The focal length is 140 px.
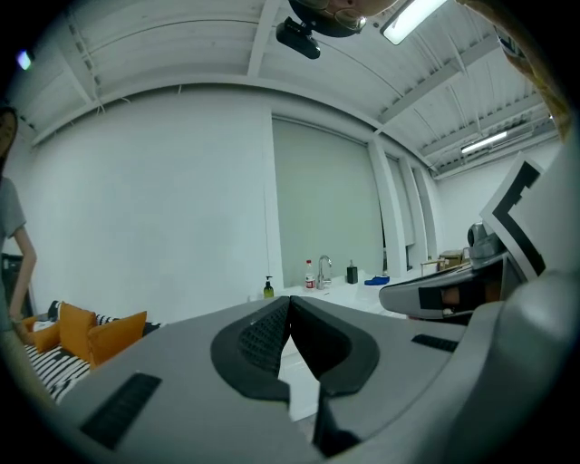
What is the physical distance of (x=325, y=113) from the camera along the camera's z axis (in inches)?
63.77

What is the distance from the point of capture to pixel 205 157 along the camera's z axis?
993 millimetres

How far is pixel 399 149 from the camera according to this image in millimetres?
2391

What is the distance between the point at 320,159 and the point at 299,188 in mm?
632

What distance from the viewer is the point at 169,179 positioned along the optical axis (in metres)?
0.858

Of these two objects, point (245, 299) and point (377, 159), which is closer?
point (245, 299)

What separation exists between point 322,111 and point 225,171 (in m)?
1.718

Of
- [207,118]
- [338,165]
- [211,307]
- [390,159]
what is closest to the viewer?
[211,307]

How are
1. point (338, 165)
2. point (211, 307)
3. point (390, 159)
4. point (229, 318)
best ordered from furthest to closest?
point (390, 159) → point (338, 165) → point (211, 307) → point (229, 318)

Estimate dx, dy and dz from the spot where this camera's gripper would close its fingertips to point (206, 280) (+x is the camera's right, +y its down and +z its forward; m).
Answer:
(-0.601, 0.291, 0.724)

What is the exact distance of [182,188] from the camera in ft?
2.915

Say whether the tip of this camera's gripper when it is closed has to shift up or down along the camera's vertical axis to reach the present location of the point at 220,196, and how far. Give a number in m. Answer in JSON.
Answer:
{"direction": "up", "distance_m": 0.328}

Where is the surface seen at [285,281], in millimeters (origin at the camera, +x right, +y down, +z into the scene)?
(-57, 459, 1204)

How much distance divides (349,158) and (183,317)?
2.785 metres

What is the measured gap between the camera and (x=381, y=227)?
197.6 cm

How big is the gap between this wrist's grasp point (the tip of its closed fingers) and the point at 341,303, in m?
1.091

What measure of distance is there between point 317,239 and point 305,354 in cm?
138.2

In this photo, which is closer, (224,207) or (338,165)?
(224,207)

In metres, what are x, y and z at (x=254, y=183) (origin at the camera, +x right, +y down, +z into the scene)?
(-0.312, -0.403, 1.093)

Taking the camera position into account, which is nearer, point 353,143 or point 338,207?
point 338,207

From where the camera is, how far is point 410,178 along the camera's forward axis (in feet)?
7.819

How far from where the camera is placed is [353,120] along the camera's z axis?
188.9cm

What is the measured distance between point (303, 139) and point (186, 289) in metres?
2.109

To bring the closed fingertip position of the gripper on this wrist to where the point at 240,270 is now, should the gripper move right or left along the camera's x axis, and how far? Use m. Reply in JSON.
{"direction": "left", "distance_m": 0.371}

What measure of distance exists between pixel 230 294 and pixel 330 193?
151.6cm

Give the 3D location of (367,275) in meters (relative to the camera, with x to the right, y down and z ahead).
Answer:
(0.764, 0.449, 1.233)

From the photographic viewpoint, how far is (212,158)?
1013mm
